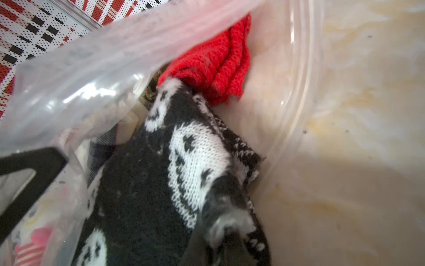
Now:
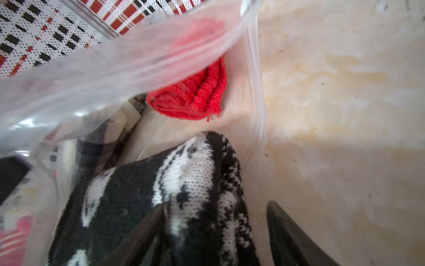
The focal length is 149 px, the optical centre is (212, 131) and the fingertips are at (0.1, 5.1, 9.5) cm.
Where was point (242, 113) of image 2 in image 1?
[266, 92]
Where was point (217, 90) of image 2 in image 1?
[240, 70]
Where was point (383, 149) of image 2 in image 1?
out of view
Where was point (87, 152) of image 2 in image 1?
[99, 155]
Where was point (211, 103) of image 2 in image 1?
[233, 83]
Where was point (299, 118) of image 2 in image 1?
[344, 81]
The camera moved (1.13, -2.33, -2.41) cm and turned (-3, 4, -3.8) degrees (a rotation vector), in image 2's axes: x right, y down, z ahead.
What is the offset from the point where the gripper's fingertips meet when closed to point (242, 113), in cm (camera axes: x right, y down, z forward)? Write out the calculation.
Same point in image 1: (266, 92)
Lens distortion: small
Without the rotation = (266, 92) rotated by (3, -4, 3.8) degrees = (258, 88)
Parallax in y = 88 - 113 = -25 px
Pixels from centre = 88 - 131 = -43 px
Depth = (focal length · move down - pixels from centre · move ahead) / parallax = (149 · (-2.33) - (-43) · (-2.41)) / (-25) = (-347.17 - 103.63) / (-25) = -450.8 / (-25) = 18.0 cm
Right of the camera ≈ 3.6 cm
Down from the camera ≈ -2.0 cm
From the fingertips = (right, down, depth) - fingertips = (3.6, -2.0, 18.0) - (0.1, 5.1, 9.5) = (3.5, -7.1, 8.5) cm
Between the fingers? no
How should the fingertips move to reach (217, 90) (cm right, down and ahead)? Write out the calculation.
Same point in image 1: (240, 70)
Lens distortion: small
Without the rotation = (240, 70) rotated by (3, -4, 3.8) degrees = (234, 63)
Parallax in y = 63 - 90 = -27 px
Pixels from centre = 63 - 131 = -68 px
Depth = (focal length · move down - pixels from centre · move ahead) / parallax = (149 · (-2.33) - (-68) · (-2.41)) / (-27) = (-347.17 - 163.88) / (-27) = -511.05 / (-27) = 18.9 cm
Right of the camera ≈ 0.6 cm
Down from the camera ≈ -4.8 cm
From the fingertips = (right, down, depth) - fingertips = (0.6, -4.8, 18.9) - (0.1, 5.1, 9.5) = (0.5, -9.9, 9.4) cm
Between the fingers? no
